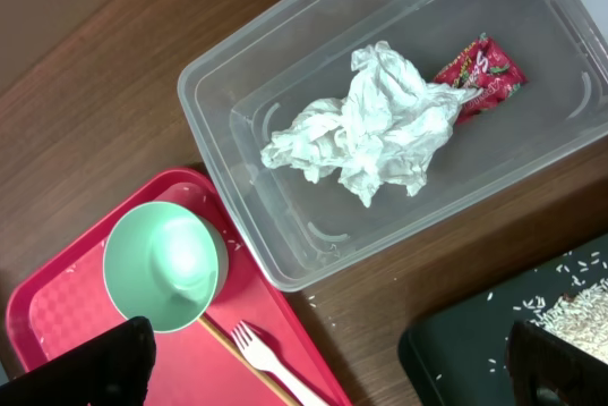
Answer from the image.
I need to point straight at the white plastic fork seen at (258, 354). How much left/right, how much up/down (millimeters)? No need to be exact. That's 70 mm left and 212 mm down.
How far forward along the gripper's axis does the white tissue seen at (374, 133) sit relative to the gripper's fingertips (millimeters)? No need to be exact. 229 mm from the fingertips.
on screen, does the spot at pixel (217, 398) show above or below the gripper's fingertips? The spot at pixel (217, 398) appears below the gripper's fingertips in the shot.
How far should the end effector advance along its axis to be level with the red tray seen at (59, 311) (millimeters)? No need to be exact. About 246 mm, forward only.
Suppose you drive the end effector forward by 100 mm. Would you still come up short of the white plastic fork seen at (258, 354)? Yes.
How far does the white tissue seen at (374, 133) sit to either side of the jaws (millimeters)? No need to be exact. From here, 35 mm right.
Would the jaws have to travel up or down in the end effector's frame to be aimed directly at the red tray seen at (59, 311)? Move down.
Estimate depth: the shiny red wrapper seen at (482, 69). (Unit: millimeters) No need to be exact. Its depth is about 307 mm.
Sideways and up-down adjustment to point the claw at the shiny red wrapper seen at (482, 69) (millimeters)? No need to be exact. Go 127 mm right and 44 mm up.
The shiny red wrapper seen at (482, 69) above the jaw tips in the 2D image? Yes.
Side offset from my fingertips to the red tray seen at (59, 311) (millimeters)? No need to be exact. I'd say 304 mm left.
